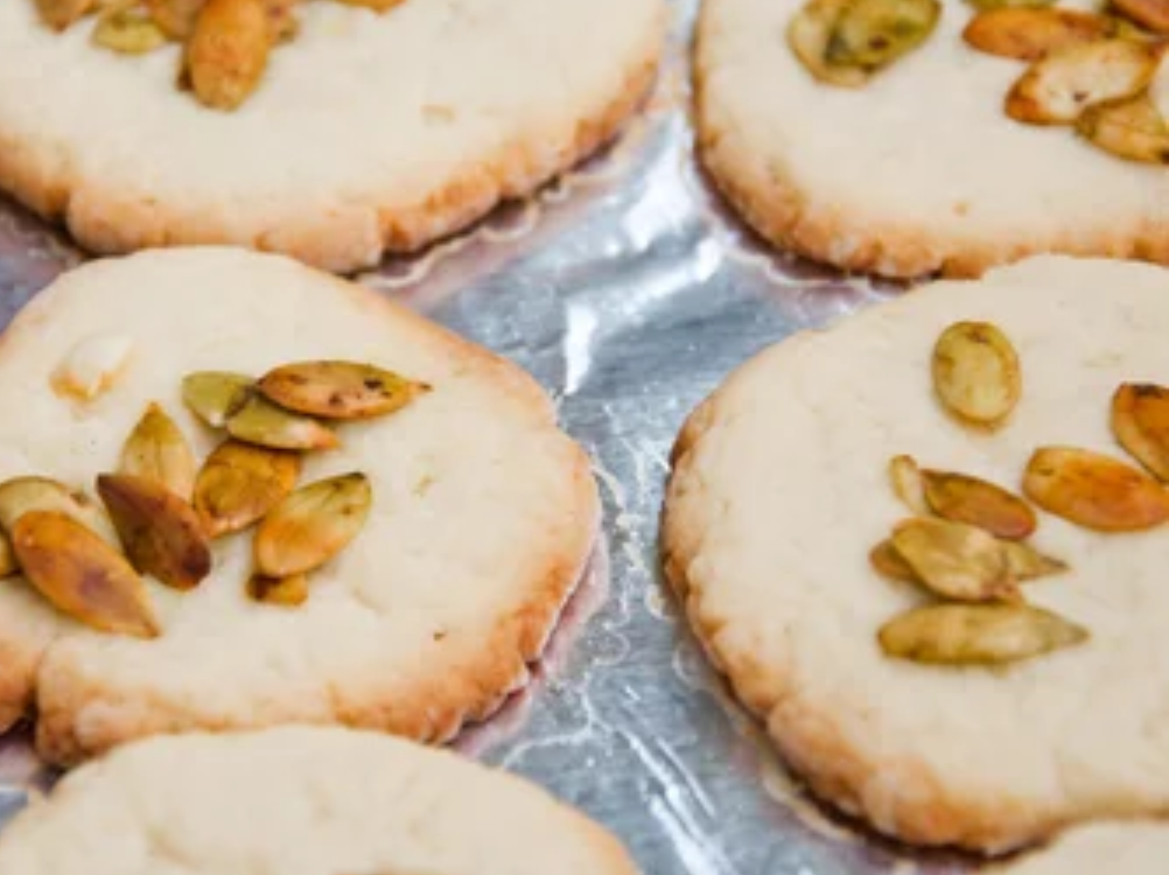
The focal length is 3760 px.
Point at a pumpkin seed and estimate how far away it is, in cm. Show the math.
Pixel: (978, 635)
Opposite edges: (880, 635), (1083, 631)
Span in the image = √((1083 - 880)² + (635 - 631)²) = 203 px
Real span ≈ 1.4 cm
Depth = focal length × real span / span in the image = 3760 × 1.4 / 203 = 25.9 cm
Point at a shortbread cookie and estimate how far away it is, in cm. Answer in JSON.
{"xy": [344, 43], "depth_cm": 29.5}
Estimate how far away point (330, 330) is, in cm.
27.5
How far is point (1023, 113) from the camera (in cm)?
28.8
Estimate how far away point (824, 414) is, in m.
0.268
